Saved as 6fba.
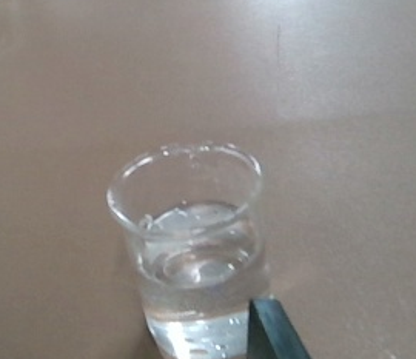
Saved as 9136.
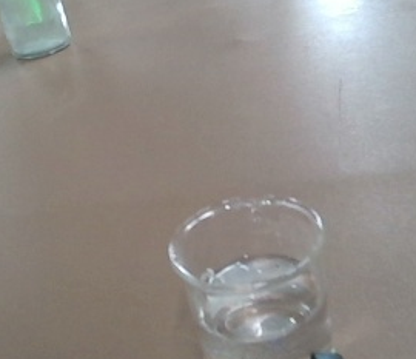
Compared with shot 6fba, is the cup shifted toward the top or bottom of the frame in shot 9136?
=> bottom
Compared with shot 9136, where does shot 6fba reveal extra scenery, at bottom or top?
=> bottom
